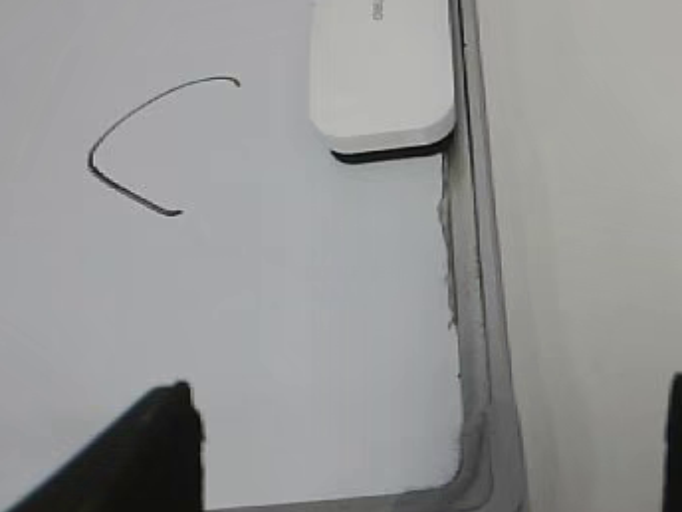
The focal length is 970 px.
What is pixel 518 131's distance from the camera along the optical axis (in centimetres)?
42.1

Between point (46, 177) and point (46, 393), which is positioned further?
point (46, 177)

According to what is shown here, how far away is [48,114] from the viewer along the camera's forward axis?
1.571 ft

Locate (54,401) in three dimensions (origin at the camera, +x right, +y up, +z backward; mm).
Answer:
(-108, -55, -384)

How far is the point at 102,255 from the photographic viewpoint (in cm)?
42.2

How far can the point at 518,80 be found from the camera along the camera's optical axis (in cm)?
43.9

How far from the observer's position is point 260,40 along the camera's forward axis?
479mm

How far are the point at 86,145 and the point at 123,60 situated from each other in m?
0.055

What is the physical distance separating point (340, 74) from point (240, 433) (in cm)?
16.2

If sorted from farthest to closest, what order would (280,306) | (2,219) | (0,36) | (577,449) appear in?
(0,36) → (2,219) → (280,306) → (577,449)

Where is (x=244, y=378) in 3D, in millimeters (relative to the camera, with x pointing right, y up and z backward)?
(-36, -46, -371)

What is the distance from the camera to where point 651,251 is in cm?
37.3

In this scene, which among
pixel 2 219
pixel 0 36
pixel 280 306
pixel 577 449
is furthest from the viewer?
pixel 0 36

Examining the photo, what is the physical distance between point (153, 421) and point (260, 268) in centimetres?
29.3

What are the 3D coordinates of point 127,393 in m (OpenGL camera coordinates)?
(-0.080, -0.052, -0.378)

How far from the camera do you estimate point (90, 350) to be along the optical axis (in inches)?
15.53

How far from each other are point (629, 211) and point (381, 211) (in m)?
0.101

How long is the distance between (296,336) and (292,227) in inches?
2.08

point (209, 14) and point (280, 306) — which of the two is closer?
point (280, 306)

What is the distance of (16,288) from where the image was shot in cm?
42.0

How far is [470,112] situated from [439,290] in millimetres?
94

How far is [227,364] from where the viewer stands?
37.7 cm
